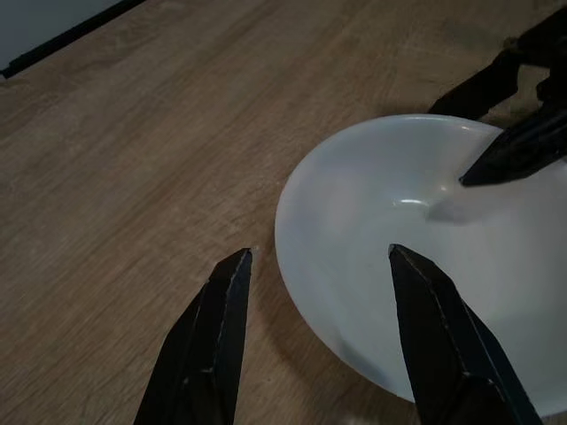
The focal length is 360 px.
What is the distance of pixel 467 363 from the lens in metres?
0.065

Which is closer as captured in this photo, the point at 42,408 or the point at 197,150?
the point at 42,408

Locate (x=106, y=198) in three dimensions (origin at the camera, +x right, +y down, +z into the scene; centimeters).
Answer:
(-12.3, -0.7, 24.7)

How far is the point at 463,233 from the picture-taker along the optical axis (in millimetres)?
201

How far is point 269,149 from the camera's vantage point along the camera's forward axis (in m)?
0.264

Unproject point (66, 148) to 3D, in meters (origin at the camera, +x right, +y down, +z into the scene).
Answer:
(-0.172, -0.048, 0.282)

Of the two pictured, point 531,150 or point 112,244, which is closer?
point 531,150

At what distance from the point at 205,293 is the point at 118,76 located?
327 mm

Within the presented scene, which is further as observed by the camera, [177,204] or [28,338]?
[177,204]

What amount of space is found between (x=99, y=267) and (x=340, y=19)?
12.86 inches

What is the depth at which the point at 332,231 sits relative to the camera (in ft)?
0.677

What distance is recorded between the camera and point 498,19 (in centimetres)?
35.3

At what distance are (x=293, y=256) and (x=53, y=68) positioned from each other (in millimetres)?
336

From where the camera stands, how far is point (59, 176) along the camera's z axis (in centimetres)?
26.4

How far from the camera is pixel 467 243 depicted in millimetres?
198

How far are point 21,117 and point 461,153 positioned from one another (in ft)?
1.140

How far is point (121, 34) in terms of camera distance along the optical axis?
392 millimetres
